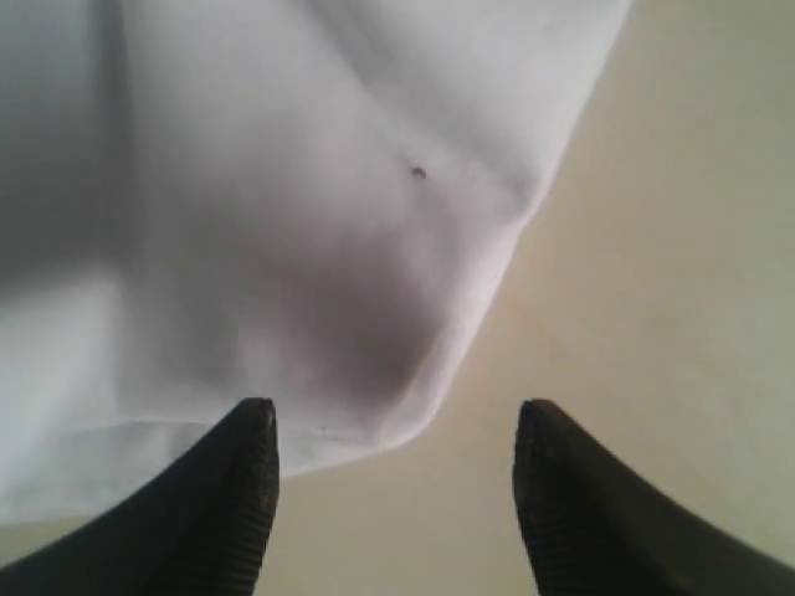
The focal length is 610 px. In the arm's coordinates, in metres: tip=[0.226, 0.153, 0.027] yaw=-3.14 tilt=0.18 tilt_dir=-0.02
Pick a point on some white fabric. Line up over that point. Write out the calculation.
White fabric: pixel (293, 195)
Spot straight below the gripper: (416, 356)
Offset right in the picture ≈ -0.031 m
Offset up in the picture ≈ 0.038 m
Picture right, in the arm's axes = (cos(yaw), sin(yaw)) = (cos(-3.14), sin(-3.14)) = (-1.000, -0.002)
Picture up, in the arm's axes = (-sin(yaw), cos(yaw)) = (0.002, -1.000)
Move = offset right × picture right + offset up × picture up = -0.031 × (-1.000, -0.002) + 0.038 × (0.002, -1.000) = (0.031, -0.038) m
Goal = tip + move = (0.226, 0.153) + (0.031, -0.038) = (0.257, 0.115) m
Distance to move = √(0.031² + (-0.038)²) = 0.049 m
Already lined up (within 0.02 m)? 0.049 ≥ 0.02, so no
